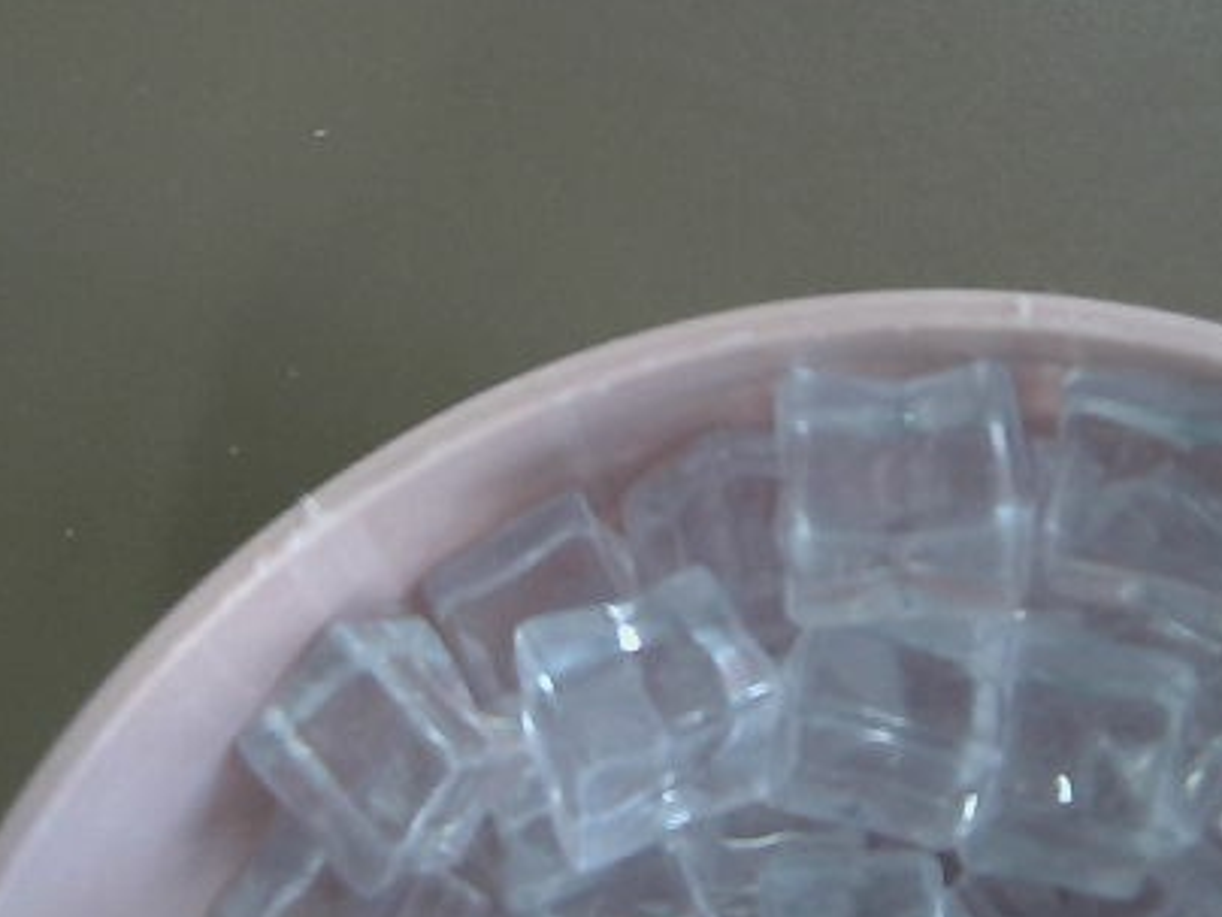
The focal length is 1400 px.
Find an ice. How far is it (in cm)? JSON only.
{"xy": [905, 473], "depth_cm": 14.4}
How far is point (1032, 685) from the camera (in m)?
0.151
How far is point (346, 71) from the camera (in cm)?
23.5
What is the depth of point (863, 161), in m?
0.231
